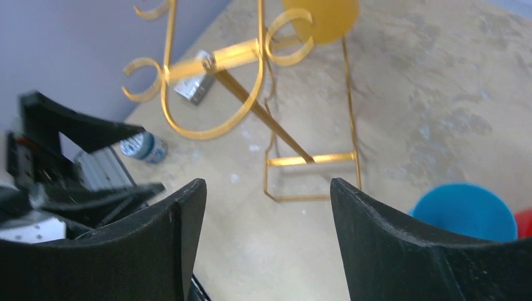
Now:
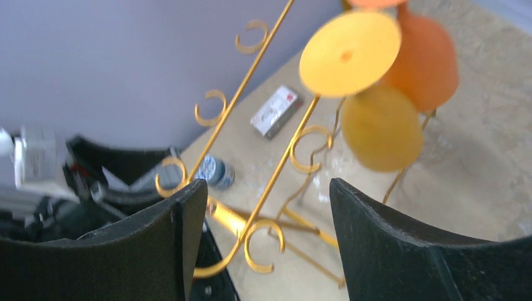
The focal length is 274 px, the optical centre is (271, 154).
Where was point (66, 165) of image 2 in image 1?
moved
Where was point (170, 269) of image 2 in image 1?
on the gripper
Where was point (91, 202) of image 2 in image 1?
moved
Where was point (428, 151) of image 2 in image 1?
[341, 85]
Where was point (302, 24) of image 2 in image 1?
out of view
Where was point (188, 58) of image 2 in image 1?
[95, 29]
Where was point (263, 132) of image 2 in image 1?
[188, 97]
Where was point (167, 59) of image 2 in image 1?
[70, 31]
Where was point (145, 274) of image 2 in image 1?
on the gripper
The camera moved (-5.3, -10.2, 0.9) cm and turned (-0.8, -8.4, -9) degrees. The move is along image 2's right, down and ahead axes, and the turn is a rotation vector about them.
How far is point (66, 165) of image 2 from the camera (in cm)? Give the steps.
In image 1: it moved, so can't triangulate
Estimated depth: about 28.2 cm
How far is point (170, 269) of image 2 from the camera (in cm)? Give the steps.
In image 1: it moves with the camera, so can't triangulate
Estimated depth: about 9.6 cm
